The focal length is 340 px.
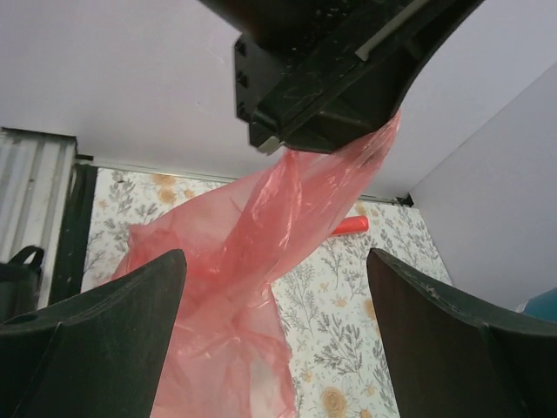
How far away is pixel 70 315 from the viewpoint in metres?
0.08

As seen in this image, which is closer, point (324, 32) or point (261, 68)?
point (324, 32)

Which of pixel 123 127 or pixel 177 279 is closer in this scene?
pixel 177 279

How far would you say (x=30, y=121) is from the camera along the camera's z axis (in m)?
0.50

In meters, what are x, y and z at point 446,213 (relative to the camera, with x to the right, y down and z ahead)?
(0.379, 0.002, 0.772)

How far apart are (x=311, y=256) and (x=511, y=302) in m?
0.39

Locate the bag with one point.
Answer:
[236,297]

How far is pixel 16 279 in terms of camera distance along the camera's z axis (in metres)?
0.30

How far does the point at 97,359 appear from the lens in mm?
79

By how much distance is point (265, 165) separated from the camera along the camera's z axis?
689 millimetres

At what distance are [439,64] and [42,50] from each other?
57.3 centimetres

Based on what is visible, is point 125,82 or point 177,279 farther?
point 125,82

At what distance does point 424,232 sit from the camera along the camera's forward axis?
2.614ft

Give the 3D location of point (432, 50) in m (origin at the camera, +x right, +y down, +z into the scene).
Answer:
(0.054, -0.057, 0.118)

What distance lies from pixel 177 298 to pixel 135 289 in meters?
0.04

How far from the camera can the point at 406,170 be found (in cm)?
79.3

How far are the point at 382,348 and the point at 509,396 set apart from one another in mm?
560

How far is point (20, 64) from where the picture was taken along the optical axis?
42.9 centimetres
